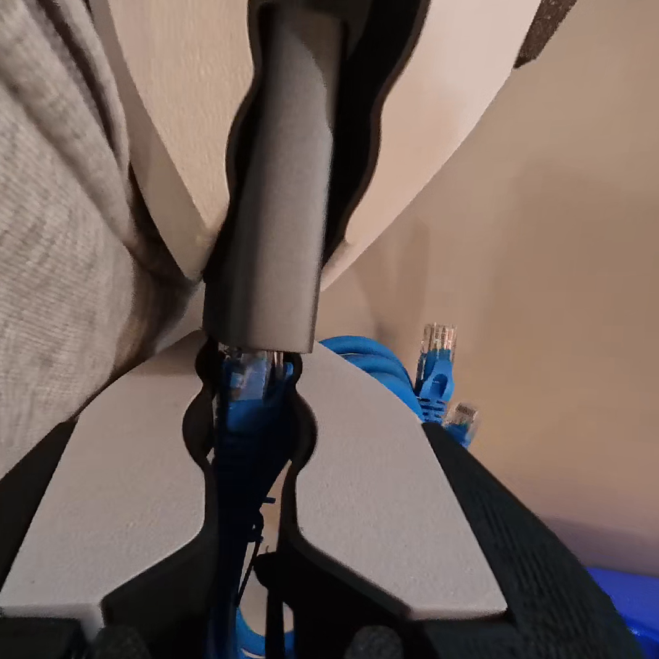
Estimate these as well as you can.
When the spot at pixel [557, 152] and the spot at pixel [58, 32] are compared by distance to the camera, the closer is the spot at pixel [58, 32].
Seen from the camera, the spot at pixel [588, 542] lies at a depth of 26.0 cm.
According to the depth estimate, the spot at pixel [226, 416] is 10.3 cm from the camera.
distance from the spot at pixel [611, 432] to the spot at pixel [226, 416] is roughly 22.7 cm
